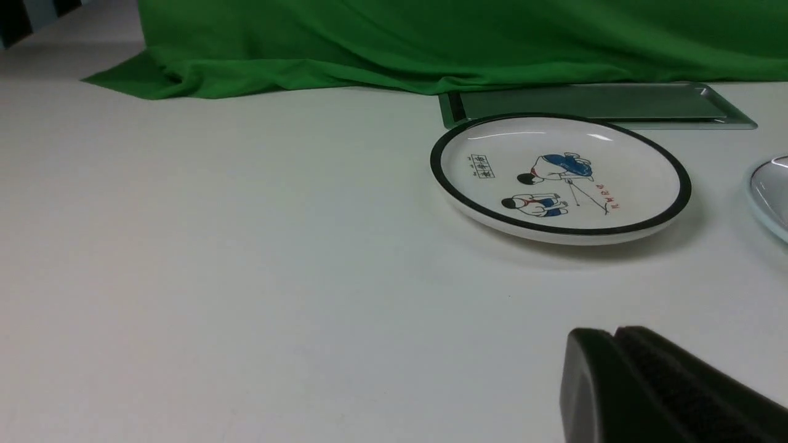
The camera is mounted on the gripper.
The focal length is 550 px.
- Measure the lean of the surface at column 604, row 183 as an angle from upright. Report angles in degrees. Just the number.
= 88
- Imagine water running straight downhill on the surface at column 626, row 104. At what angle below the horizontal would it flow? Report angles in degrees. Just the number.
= 1
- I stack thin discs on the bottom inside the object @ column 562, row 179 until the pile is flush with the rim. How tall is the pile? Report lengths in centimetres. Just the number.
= 1.8
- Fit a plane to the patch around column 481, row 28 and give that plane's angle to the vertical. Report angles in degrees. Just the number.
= 1
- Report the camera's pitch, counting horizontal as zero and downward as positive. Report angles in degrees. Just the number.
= 34
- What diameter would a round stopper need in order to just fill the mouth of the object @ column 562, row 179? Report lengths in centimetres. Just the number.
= 17.8
